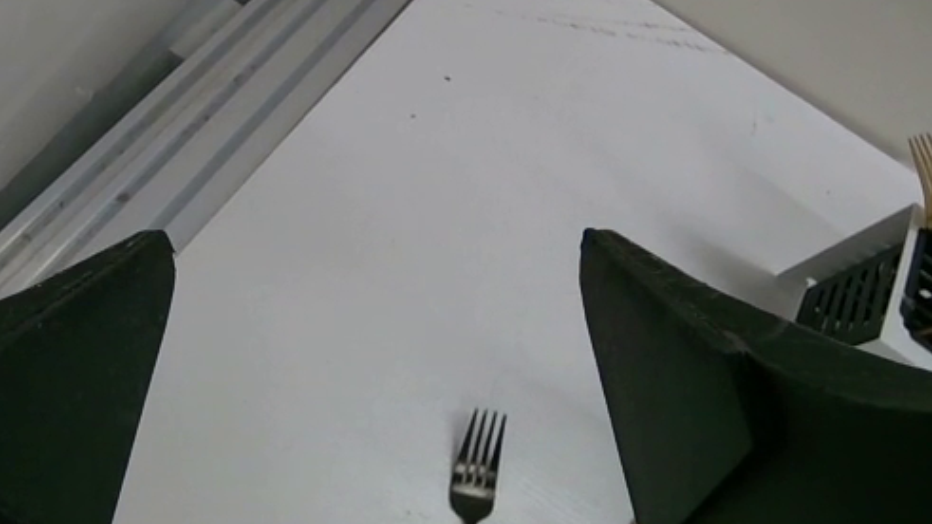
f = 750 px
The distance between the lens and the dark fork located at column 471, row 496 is 42.4 centimetres.
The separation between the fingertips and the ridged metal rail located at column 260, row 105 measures 40.6 centimetres.
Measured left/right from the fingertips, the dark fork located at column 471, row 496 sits 4.7 centimetres right.
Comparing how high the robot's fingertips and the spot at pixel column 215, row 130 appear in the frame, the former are lower.
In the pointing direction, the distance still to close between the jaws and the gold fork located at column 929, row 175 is 18.0 centimetres.
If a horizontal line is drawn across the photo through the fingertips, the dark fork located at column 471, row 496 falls below it.
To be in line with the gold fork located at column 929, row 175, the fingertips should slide 31.3 centimetres right.
